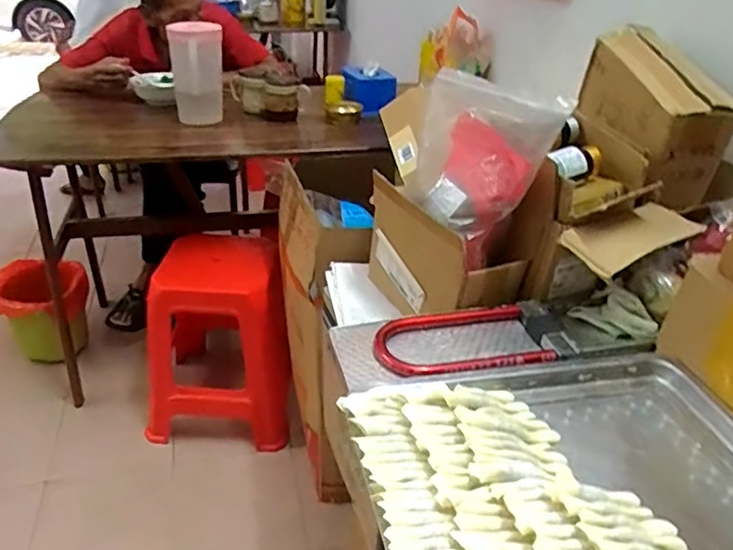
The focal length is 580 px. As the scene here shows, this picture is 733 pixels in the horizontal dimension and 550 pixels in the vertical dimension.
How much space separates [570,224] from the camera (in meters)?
0.734

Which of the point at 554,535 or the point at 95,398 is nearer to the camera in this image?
the point at 554,535

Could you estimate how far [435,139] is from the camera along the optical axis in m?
0.785

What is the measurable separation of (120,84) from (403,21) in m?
0.949

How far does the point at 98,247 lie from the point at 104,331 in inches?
18.08

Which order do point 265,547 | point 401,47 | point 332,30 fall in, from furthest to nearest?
point 332,30 > point 401,47 > point 265,547

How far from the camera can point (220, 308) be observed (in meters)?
1.311

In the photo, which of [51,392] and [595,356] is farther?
[51,392]

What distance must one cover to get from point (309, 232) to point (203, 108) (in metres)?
0.540

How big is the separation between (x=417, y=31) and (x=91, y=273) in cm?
133.0

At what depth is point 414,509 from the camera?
489 millimetres

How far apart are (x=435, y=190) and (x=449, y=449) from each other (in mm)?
356

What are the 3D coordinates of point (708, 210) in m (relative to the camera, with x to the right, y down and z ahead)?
(0.411, -0.078, 0.734)

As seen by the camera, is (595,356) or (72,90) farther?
(72,90)

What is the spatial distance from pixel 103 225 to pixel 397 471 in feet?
4.169

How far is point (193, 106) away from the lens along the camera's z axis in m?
1.423

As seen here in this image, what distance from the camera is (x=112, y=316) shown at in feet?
5.546

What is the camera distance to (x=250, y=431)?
150.1 cm

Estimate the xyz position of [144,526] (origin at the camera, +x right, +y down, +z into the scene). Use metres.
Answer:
(-0.508, 0.575, 1.299)

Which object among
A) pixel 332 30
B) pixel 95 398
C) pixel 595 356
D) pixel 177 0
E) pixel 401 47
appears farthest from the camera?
pixel 332 30

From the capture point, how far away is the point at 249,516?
1.318 m

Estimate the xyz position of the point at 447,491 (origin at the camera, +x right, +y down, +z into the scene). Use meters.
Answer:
(0.067, 0.182, 0.496)

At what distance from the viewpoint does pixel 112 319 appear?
1693 millimetres
